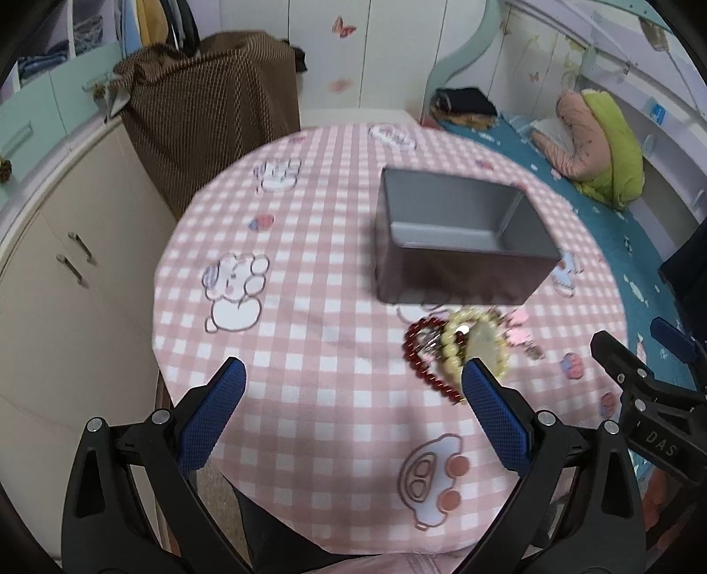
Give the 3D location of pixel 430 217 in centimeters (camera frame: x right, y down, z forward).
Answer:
(7.6, -6.7, 25.8)

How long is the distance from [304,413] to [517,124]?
185.3cm

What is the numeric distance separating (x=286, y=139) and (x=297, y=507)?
0.454 metres

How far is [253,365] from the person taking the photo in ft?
0.590

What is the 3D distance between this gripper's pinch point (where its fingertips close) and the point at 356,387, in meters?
0.057

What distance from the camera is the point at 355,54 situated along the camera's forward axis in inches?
40.60

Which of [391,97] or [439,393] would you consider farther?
[391,97]

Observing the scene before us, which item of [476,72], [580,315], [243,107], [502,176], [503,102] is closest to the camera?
[580,315]

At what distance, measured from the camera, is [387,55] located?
1.048m

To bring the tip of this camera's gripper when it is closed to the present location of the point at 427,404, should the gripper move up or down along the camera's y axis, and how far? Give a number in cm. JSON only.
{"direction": "down", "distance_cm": 4.8}

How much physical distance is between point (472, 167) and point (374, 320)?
30.5cm

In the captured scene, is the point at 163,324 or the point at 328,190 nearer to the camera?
the point at 163,324

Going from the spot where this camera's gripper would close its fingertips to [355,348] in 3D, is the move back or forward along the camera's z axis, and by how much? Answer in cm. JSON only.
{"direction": "forward", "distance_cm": 6.2}

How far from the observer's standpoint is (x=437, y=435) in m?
0.156

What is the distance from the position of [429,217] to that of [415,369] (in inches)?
5.96

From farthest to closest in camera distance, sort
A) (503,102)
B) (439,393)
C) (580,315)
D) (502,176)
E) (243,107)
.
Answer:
1. (503,102)
2. (243,107)
3. (502,176)
4. (580,315)
5. (439,393)

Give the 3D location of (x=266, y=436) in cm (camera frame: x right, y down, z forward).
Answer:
(-5.7, 10.0, 15.1)

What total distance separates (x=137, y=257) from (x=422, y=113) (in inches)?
62.75

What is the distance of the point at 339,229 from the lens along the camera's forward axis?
0.263 metres

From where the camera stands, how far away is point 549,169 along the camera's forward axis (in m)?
1.021

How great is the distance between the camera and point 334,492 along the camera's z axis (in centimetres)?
13.2

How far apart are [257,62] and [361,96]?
0.897 m

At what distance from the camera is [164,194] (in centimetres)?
78.9

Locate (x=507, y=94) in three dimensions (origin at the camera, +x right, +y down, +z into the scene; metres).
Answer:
(0.969, -1.200, 1.197)

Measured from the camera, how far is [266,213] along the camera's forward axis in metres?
0.272

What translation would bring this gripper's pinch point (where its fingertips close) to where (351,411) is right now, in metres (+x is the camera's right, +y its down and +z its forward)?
(-0.001, 0.049, 0.035)

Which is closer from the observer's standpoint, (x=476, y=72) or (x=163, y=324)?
(x=163, y=324)
